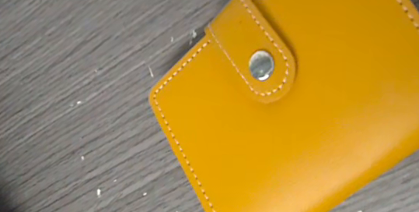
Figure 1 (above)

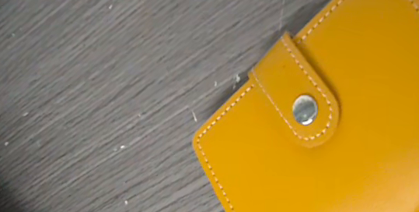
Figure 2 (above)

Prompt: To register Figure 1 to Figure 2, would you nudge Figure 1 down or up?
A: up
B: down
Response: B

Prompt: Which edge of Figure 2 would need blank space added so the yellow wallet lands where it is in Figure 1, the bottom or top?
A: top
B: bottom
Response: B

